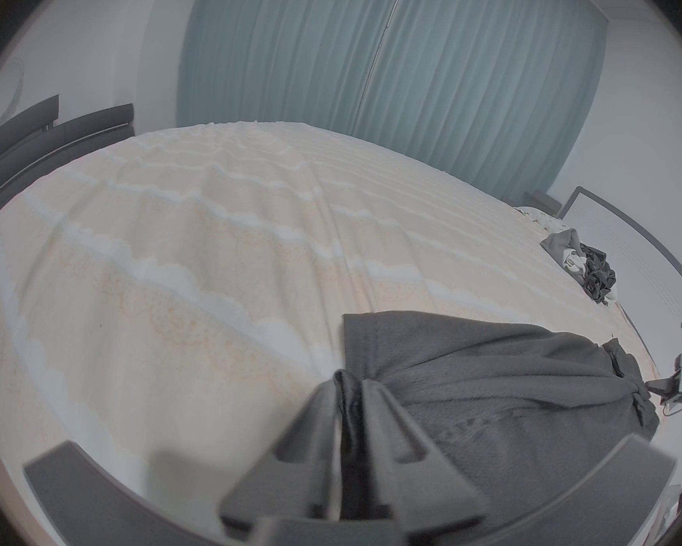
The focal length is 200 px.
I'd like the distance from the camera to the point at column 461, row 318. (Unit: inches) 5 inches.
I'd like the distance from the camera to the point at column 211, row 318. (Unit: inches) 3 inches.
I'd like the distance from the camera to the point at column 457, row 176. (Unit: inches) 54 inches.
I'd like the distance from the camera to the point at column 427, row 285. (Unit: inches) 6 inches.
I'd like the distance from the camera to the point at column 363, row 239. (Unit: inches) 6 inches.
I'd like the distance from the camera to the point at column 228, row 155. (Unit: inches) 10 inches.
